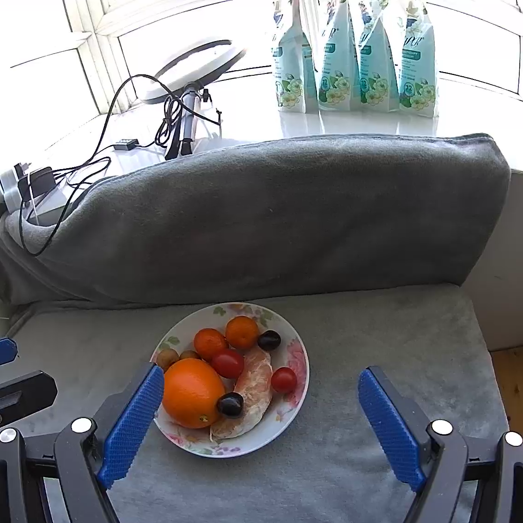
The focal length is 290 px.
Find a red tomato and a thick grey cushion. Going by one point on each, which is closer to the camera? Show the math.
Red tomato: at (228, 361), depth ≈ 28.3 cm
Thick grey cushion: at (299, 518), depth ≈ 19.9 cm
Compare the depths: 19.9 < 28.3
Closer to the camera: thick grey cushion
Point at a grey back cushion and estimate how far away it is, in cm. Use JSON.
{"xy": [317, 213], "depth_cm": 27.3}
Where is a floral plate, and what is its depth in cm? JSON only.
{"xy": [284, 407], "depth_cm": 26.0}
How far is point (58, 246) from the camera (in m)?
0.288
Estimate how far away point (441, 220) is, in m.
0.253
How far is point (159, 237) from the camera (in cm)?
29.4
